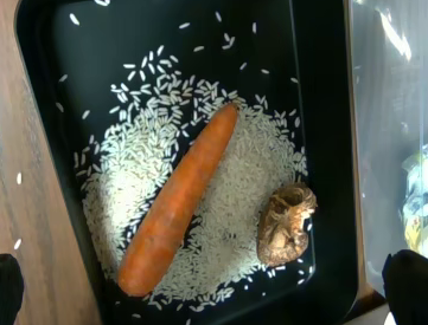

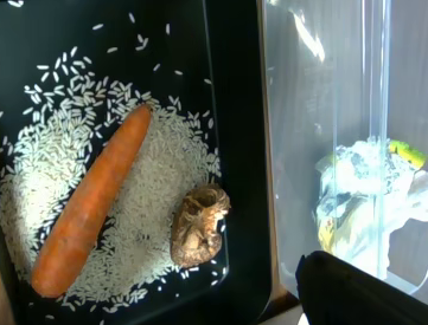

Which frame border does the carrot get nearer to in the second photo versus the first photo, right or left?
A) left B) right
A
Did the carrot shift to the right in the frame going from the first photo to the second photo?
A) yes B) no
B
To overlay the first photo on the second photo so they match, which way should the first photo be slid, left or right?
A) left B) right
A
